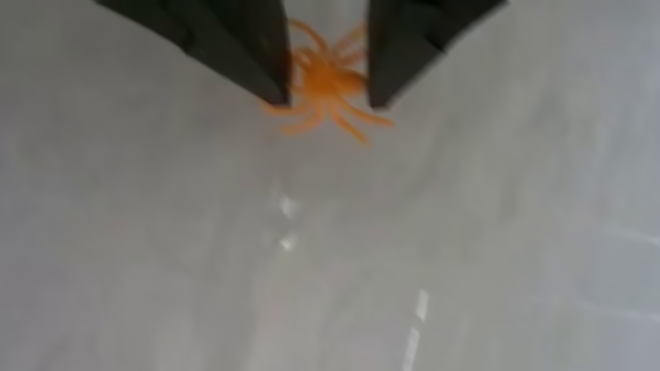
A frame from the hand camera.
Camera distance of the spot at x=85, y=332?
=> 5.2 inches
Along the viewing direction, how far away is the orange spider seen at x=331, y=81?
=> 5.0 inches
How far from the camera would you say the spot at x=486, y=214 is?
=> 5.0 inches
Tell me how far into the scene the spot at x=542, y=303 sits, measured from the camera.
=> 5.0 inches
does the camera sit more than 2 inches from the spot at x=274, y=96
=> yes
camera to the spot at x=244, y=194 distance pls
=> 5.1 inches
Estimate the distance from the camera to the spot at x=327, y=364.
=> 5.1 inches
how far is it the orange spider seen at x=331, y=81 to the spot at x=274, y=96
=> 1.2 inches
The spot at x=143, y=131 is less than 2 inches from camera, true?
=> no
